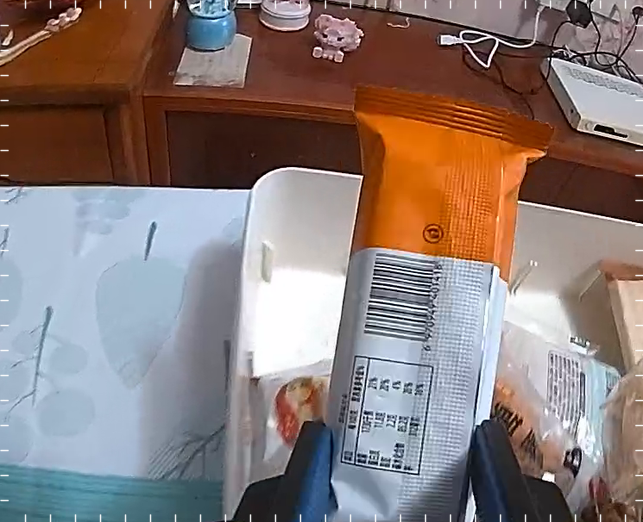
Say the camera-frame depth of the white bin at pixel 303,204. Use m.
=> The depth is 0.296 metres.
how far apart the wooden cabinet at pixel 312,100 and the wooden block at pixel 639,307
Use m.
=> ~0.720 metres
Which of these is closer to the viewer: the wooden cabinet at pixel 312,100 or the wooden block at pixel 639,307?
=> The wooden block is nearer.
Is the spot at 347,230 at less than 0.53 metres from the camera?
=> Yes.
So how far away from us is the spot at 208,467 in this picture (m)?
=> The camera is 0.271 metres from the spot at 208,467.
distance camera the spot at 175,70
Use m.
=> Roughly 0.921 metres.
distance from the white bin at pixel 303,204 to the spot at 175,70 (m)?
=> That's roughly 0.752 metres.
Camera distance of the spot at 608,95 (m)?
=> I'd say 1.072 metres.
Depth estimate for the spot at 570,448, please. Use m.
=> It's about 0.244 metres away.
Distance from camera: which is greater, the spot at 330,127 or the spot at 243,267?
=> The spot at 330,127 is the farther one.
